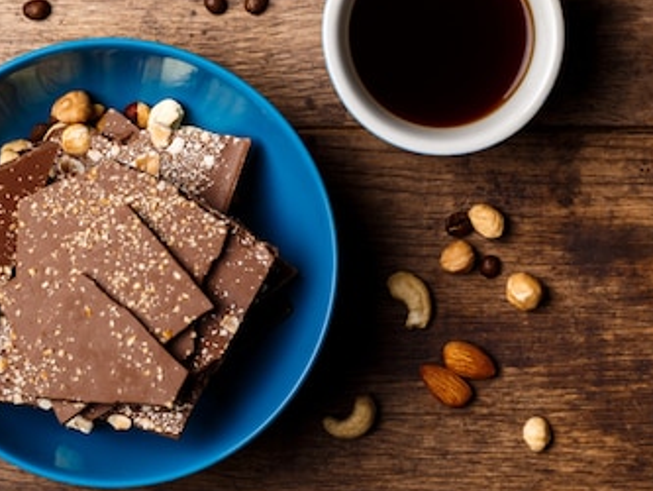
Give me the depth of the spot at pixel x=95, y=325. Measure in cm. Return JSON. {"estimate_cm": 66}
More than 30 cm between the camera and the blue bowl rim @ x=148, y=50? Return JSON. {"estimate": true}
What's the depth to the blue ceramic bowl? Measure in cm. Return JSON. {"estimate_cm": 70}
Find out if the black coffee in cup @ x=440, y=34 is farther than 40 cm from the camera
Return JSON. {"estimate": true}
Work out how far the black coffee in cup @ x=440, y=34 is from the spot at pixel x=295, y=244. Measure in cm. Return JSON. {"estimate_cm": 10}
Is the separation between the white coffee cup @ x=536, y=6 and the camera under 30 cm? Return JSON. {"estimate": false}
